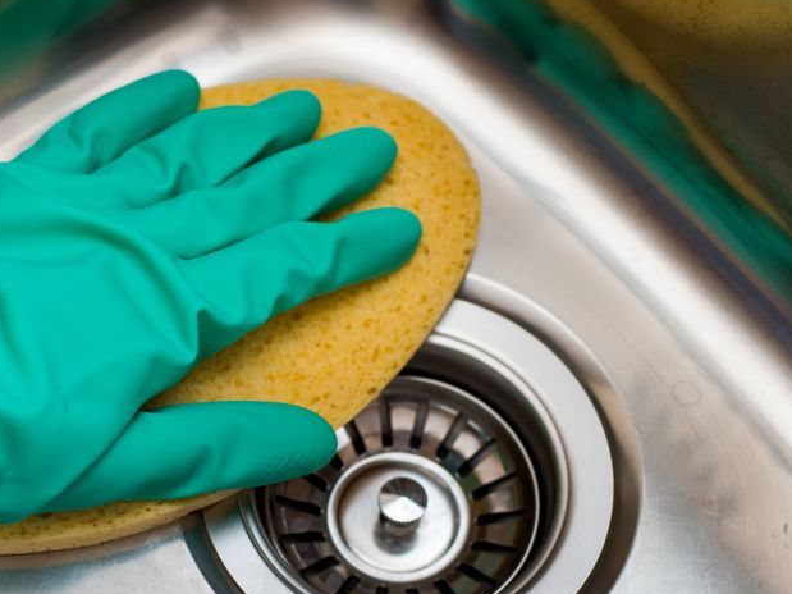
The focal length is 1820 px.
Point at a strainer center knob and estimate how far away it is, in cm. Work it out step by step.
Location: (399, 517)
Endpoints: (329, 506), (470, 529)
Apparent size = sqrt((470 - 329)^2 + (529 - 506)^2) = 143 px
Physical size ≈ 3.8 cm
Depth = focal length * physical size / apparent size = 1820 * 3.8 / 143 = 48.4 cm
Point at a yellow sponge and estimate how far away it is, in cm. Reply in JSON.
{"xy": [292, 345], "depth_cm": 46.9}
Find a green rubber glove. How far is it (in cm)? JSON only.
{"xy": [28, 315], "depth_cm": 43.4}
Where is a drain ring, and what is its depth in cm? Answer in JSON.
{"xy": [518, 593], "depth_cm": 45.2}
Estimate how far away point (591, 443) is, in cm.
46.9
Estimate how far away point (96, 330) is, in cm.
43.4
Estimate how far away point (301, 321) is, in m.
0.471
